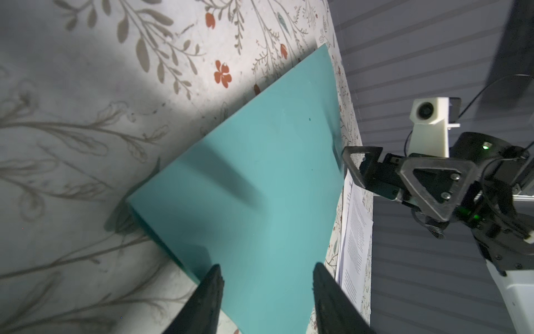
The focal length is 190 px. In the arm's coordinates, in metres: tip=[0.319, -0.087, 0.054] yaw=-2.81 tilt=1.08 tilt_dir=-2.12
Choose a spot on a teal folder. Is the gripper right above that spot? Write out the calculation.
Teal folder: at (238, 206)
Spot straight below the gripper: (223, 263)
Error right in the picture ≈ 0.009 m
Error up in the picture ≈ 0.031 m
Picture right, in the arm's axes = (cos(yaw), sin(yaw)) = (cos(-2.81), sin(-2.81)) = (-0.946, -0.326)
Picture up, in the arm's axes = (-sin(yaw), cos(yaw)) = (0.326, -0.946)
Move = error right × picture right + error up × picture up = 0.009 × (-0.946, -0.326) + 0.031 × (0.326, -0.946) = (0.002, -0.032) m
Goal = tip + move = (0.319, -0.087) + (0.002, -0.032) = (0.321, -0.119) m
Distance to move = √(0.002² + (-0.032)²) = 0.032 m
Lined up (within 0.02 m)? 0.032 ≥ 0.02, so no
